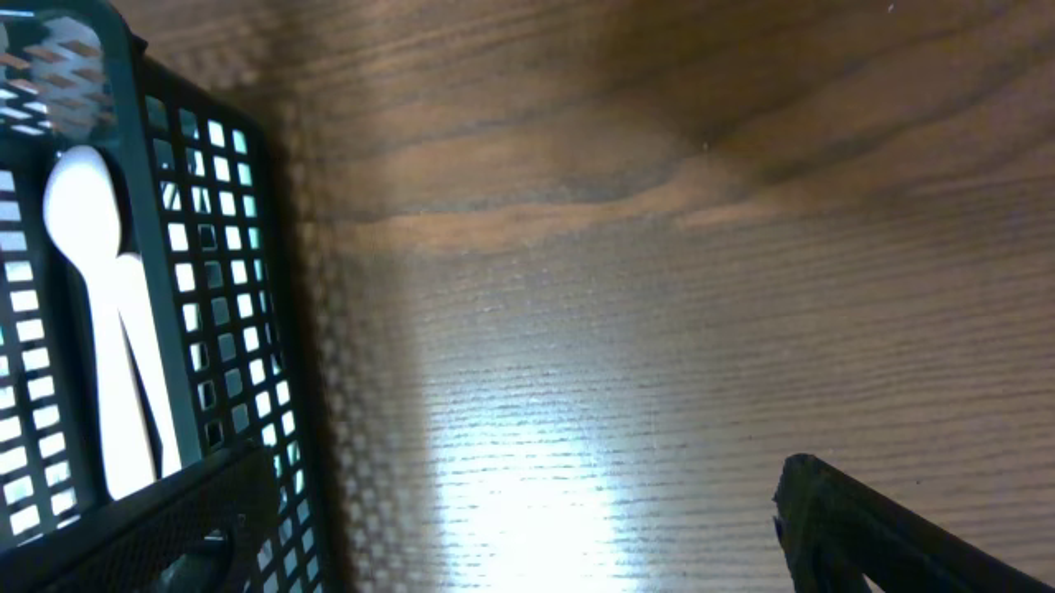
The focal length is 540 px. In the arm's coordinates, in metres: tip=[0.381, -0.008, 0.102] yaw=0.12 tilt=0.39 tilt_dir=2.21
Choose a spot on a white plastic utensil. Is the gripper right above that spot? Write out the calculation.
White plastic utensil: at (99, 330)
Spot straight below the gripper: (583, 358)
Gap right in the picture ≈ -0.211 m
Gap up in the picture ≈ 0.004 m
Picture right, in the arm's axes = (cos(yaw), sin(yaw)) = (cos(0.12), sin(0.12)) = (0.993, 0.120)
Picture up, in the arm's axes = (-sin(yaw), cos(yaw)) = (-0.120, 0.993)
Move = gap right × picture right + gap up × picture up = -0.211 × (0.993, 0.120) + 0.004 × (-0.120, 0.993) = (-0.210, -0.021) m
Goal = tip + move = (0.381, -0.008) + (-0.210, -0.021) = (0.171, -0.029) m
Length of the move = √((-0.210)² + (-0.021)²) = 0.211 m
Lined up (within 0.02 m)? 0.211 ≥ 0.02, so no
